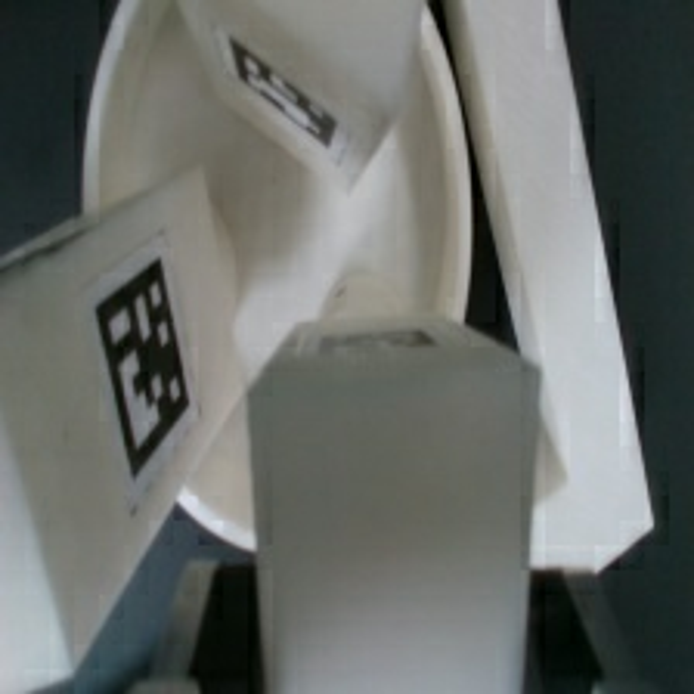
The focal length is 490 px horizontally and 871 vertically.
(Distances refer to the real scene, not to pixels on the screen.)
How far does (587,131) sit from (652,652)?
0.363ft

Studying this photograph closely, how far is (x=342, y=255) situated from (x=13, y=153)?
0.341 ft

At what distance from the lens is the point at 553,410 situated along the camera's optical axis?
133 mm

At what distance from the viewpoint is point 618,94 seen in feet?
0.479

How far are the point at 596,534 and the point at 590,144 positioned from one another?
0.065 m

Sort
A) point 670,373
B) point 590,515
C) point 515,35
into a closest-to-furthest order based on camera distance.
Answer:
point 515,35 < point 590,515 < point 670,373

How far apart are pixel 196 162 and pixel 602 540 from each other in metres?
0.135

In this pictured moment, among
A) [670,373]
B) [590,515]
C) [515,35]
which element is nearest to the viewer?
[515,35]

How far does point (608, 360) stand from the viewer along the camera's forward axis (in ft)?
0.428

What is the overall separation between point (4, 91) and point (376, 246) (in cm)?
11.7

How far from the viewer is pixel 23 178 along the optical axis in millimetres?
154

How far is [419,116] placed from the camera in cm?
14.4

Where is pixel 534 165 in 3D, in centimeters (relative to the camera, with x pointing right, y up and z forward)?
(4.5, 2.5, 12.2)

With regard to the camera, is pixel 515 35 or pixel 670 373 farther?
pixel 670 373

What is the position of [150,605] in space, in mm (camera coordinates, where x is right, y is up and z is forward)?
(-74, -54, 179)

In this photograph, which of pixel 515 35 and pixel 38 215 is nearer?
pixel 515 35

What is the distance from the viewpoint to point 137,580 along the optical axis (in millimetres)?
178

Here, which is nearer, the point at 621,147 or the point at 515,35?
the point at 515,35

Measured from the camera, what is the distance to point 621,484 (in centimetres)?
13.6

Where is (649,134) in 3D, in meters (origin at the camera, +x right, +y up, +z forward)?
(0.089, 0.035, 0.148)

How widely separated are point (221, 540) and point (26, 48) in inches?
4.09

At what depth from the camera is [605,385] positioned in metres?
0.132

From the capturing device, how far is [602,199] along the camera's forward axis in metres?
0.151
